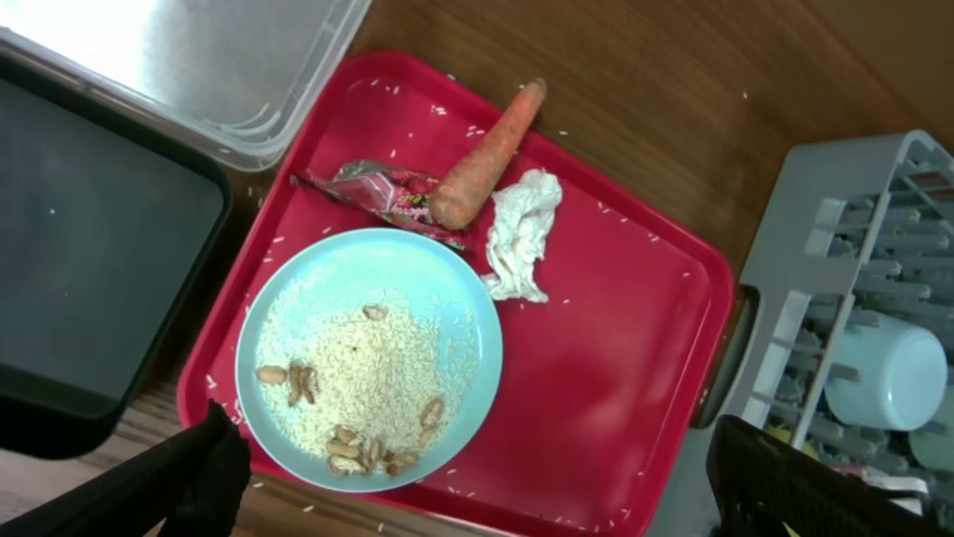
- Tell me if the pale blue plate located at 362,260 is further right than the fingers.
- no
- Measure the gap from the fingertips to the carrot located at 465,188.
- 0.257 m.
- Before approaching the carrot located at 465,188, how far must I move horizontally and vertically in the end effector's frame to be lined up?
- 0.008 m to the left / 0.025 m down.
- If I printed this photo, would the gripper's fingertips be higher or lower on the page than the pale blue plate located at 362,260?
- Lower.
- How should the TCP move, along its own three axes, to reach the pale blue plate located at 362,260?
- 0.081 m to the left / 0.072 m down / 0.238 m forward.
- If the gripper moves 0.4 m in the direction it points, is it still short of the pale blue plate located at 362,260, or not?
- no
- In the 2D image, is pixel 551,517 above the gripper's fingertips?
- No.
